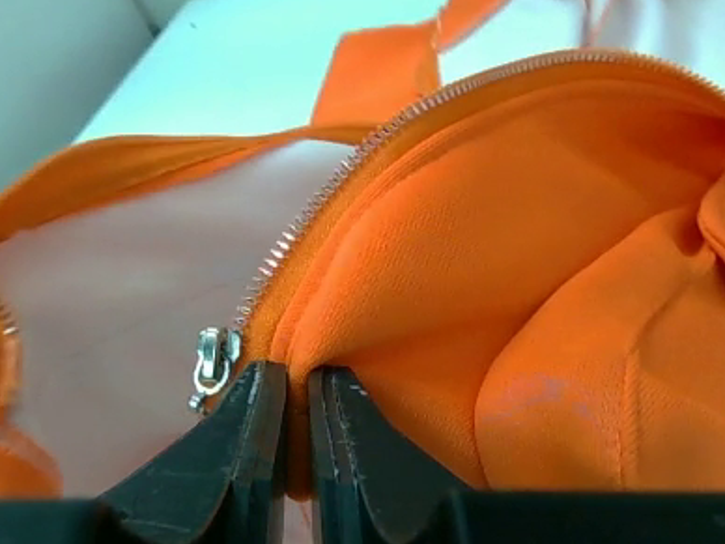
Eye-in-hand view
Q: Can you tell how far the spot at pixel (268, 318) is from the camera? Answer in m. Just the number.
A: 0.149
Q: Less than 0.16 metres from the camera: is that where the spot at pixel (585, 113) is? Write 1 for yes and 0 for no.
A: 0
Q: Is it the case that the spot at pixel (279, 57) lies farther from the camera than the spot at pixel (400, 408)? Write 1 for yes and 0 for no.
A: 1
